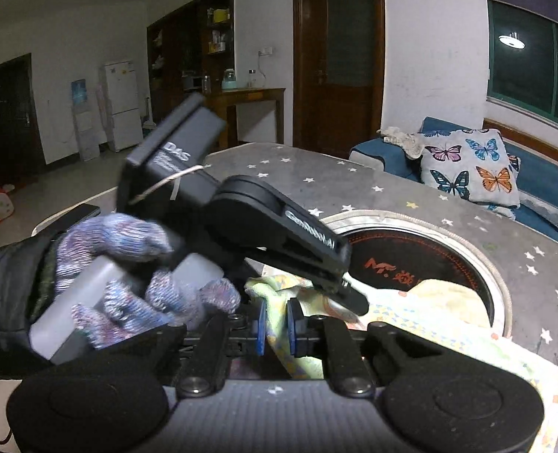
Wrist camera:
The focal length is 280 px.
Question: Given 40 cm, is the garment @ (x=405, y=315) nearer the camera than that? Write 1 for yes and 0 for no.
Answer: 1

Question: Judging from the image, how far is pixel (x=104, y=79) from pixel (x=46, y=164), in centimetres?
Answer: 168.3 cm

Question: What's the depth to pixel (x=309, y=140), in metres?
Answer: 2.489 m

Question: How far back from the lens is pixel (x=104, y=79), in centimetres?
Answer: 303.2 cm

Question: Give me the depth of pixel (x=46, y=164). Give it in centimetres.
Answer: 319.7 cm

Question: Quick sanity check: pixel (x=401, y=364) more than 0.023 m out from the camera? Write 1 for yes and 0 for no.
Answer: 1

